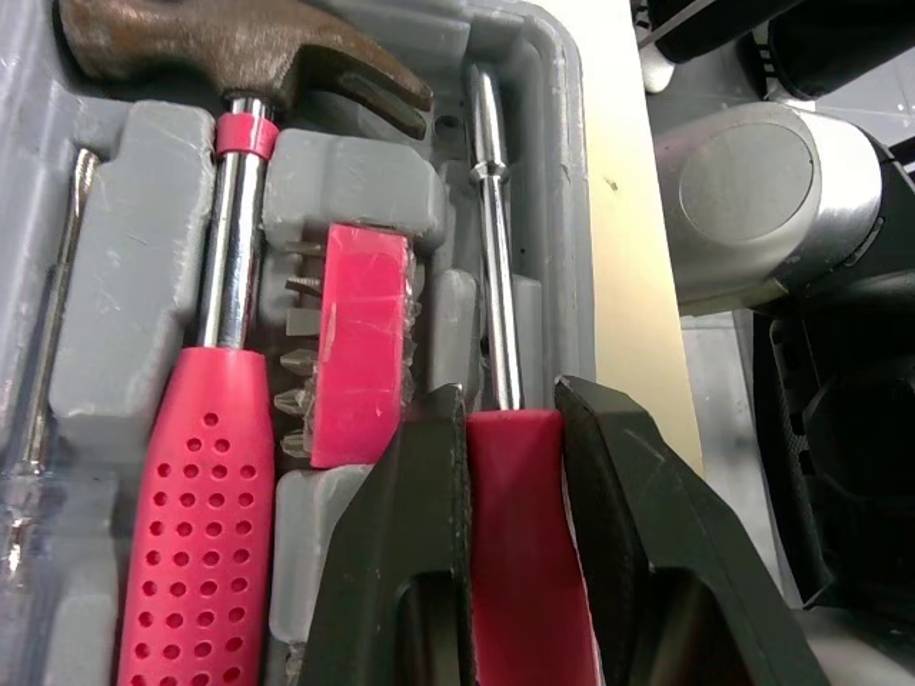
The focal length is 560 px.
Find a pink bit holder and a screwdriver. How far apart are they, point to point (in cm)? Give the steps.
Pink bit holder: at (359, 335), depth ≈ 10.4 cm
Screwdriver: at (489, 216), depth ≈ 11.6 cm
Difference in the image plane ≈ 3.5 cm
Depth difference = 11.6 - 10.4 = 1.2 cm
Distance = sqrt(difference in the image plane^2 + depth difference^2) = sqrt(3.5^2 + 1.2^2) = 3.7 cm
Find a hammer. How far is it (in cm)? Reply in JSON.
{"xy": [236, 287], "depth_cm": 10.4}
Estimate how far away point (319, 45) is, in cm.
11.6
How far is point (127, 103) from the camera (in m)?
0.110
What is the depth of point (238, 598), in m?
0.092
